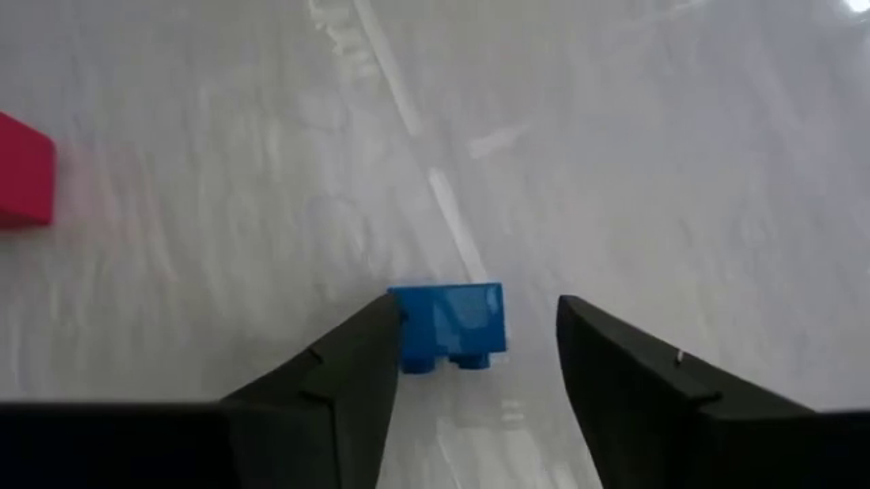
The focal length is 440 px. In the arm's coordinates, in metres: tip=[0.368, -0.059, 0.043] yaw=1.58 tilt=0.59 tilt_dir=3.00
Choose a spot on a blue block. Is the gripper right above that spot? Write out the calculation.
Blue block: at (449, 326)
Spot straight below the gripper: (467, 322)
Error right in the image ~ -0.005 m
Error up in the image ~ -0.001 m
Image right, in the arm's axes = (cos(yaw), sin(yaw)) = (cos(1.58), sin(1.58)) = (-0.009, 1.000)
Image up, in the arm's axes = (-sin(yaw), cos(yaw)) = (-1.000, -0.009)
Move = error right * image right + error up * image up = -0.005 * (-0.009, 1.000) + (-0.001) * (-1.000, -0.009) = (0.001, -0.005) m
Target = tip + move = (0.368, -0.059) + (0.001, -0.005) = (0.369, -0.064) m
Distance to move = sqrt(0.001**2 + (-0.005)**2) = 0.005 m
Lined up (within 0.02 m)? 0.005 < 0.02, so yes
